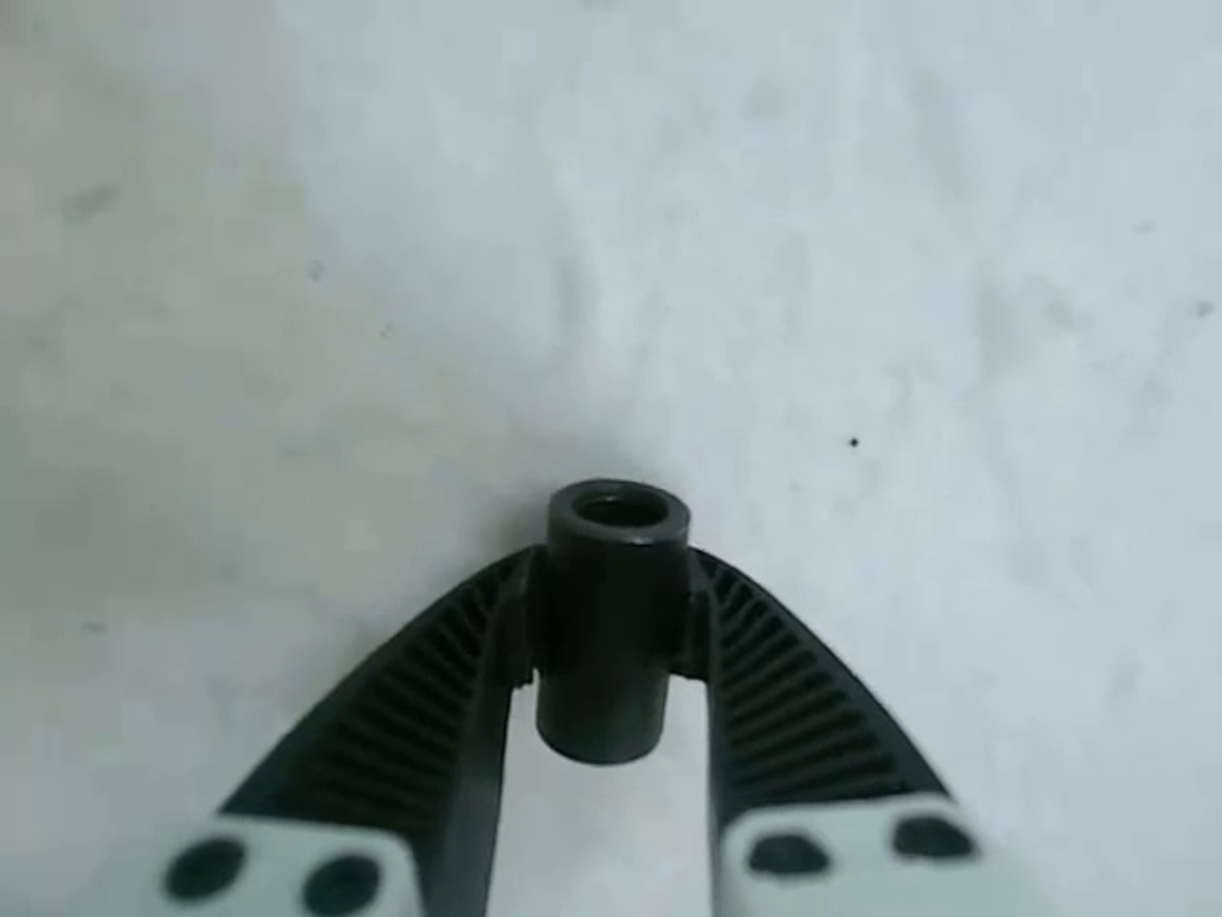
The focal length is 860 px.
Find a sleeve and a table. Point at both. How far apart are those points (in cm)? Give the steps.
Sleeve: at (608, 652), depth ≈ 11.8 cm
Table: at (917, 230), depth ≈ 13.0 cm
Difference across the image ≈ 7.7 cm
Depth difference = 13.0 - 11.8 = 1.2 cm
Total distance = sqrt(difference across the image^2 + depth difference^2) = sqrt(7.7^2 + 1.2^2) = 7.8 cm
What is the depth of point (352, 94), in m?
0.12
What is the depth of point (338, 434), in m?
0.13
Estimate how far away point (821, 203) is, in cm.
12.8
